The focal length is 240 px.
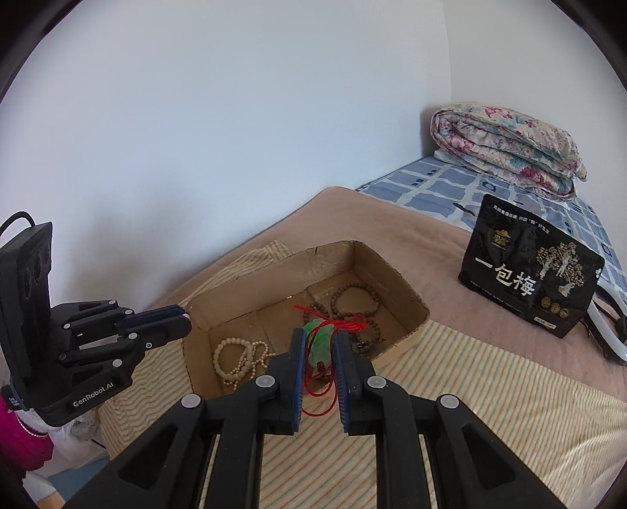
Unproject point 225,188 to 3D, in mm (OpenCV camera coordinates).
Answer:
(-171, -159, 417)

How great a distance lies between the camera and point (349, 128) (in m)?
0.57

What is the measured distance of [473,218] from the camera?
50.5cm

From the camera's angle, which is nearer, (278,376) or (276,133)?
(278,376)

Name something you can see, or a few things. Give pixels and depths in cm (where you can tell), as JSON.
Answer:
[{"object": "red cord", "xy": [337, 323]}, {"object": "green jade pendant", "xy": [321, 345], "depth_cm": 12.3}]

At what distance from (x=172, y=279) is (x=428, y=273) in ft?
1.53

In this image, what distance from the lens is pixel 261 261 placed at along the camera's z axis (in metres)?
0.43

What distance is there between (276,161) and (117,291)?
16.19 inches

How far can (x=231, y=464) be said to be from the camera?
0.04 m

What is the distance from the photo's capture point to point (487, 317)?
28.9 cm

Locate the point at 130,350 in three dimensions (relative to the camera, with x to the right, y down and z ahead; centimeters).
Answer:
(-12.1, 5.1, 11.8)

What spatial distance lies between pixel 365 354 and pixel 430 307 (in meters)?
0.13

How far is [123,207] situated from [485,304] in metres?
0.60

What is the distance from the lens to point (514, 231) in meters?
0.25

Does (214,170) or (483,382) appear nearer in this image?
(483,382)

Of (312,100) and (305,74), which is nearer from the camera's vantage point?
(305,74)

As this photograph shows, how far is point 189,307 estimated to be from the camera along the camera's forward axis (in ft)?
0.92

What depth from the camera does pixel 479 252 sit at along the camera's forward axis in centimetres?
30.0
